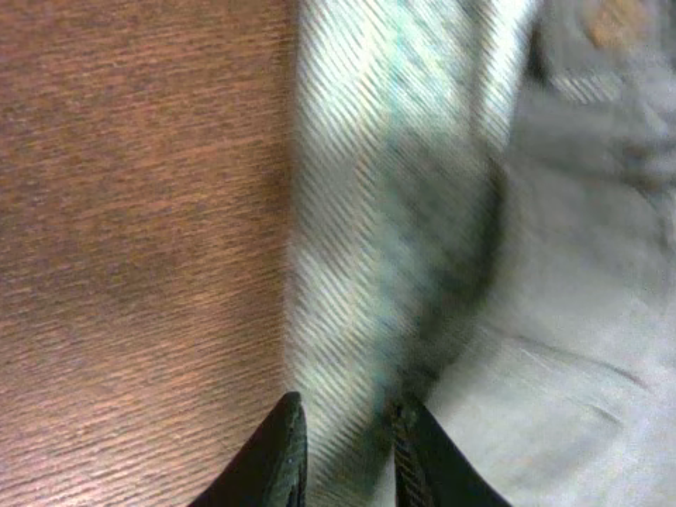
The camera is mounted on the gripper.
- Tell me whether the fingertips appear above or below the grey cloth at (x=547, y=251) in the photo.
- In the photo, the fingertips are below the grey cloth at (x=547, y=251).
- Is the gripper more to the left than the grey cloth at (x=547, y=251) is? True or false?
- true
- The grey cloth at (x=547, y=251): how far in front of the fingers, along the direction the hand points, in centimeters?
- Close to 6.2 cm.
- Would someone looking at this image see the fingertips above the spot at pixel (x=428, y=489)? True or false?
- True.
